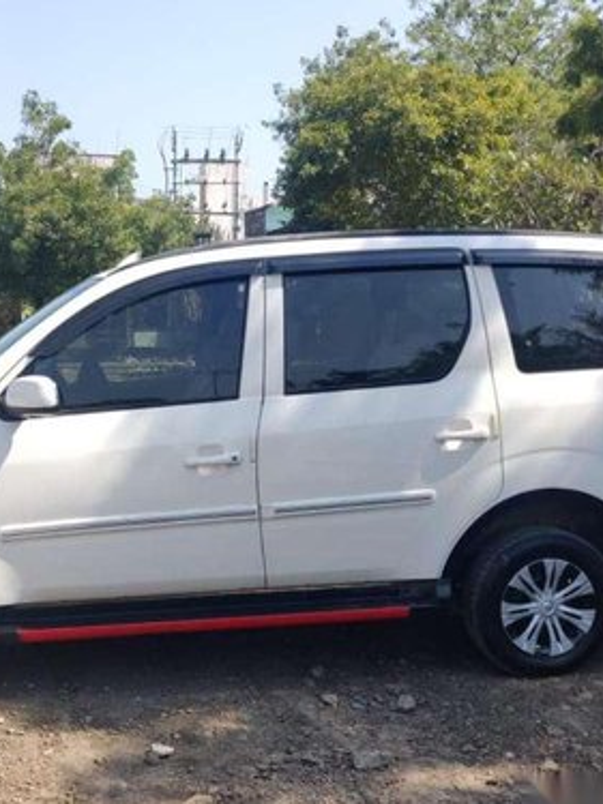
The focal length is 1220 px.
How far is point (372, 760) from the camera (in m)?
4.63
